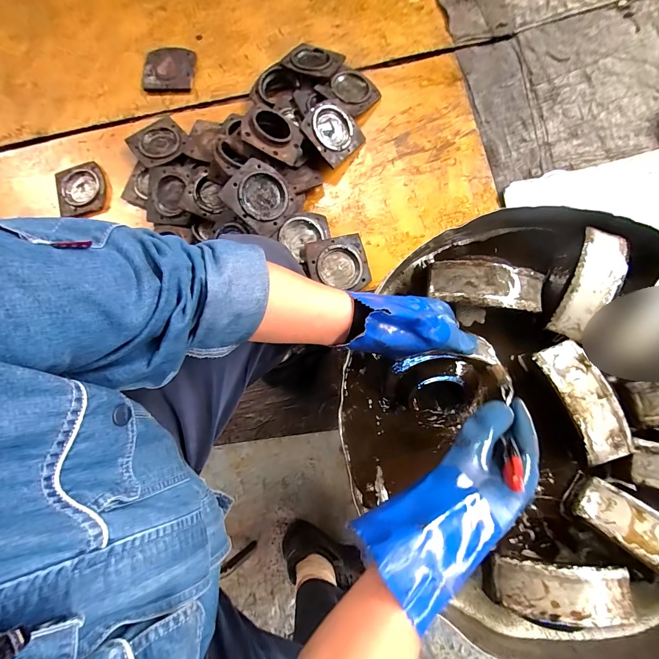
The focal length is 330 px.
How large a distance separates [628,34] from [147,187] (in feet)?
5.334

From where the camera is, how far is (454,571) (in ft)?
0.921

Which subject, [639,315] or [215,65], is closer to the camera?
[639,315]

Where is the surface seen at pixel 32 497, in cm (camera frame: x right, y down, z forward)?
(-17.3, 9.8, 19.3)

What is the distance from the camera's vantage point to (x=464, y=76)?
108.1 cm

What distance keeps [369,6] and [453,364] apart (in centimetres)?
154.3

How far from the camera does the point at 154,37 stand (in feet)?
5.444

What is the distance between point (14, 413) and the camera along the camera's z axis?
0.177 metres

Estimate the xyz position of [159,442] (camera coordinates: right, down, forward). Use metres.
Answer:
(-0.155, 0.103, 0.302)

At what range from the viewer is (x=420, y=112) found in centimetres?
106.6

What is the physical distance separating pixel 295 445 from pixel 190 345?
0.582m

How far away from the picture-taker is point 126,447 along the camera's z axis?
0.255 meters

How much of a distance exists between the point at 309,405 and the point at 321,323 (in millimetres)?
531

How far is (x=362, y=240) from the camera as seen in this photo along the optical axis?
0.953m

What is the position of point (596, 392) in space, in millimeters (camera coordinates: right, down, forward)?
(348, 83, 433)

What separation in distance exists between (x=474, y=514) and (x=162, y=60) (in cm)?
210.8

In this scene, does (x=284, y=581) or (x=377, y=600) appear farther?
(x=284, y=581)

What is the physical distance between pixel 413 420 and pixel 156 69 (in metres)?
1.794

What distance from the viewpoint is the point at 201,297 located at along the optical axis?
28.6 cm

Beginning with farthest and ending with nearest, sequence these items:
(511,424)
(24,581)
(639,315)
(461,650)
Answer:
(461,650) > (639,315) > (511,424) > (24,581)

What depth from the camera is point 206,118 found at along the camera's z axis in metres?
1.274

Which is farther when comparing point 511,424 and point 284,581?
point 284,581

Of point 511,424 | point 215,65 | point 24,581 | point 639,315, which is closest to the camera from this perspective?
point 24,581
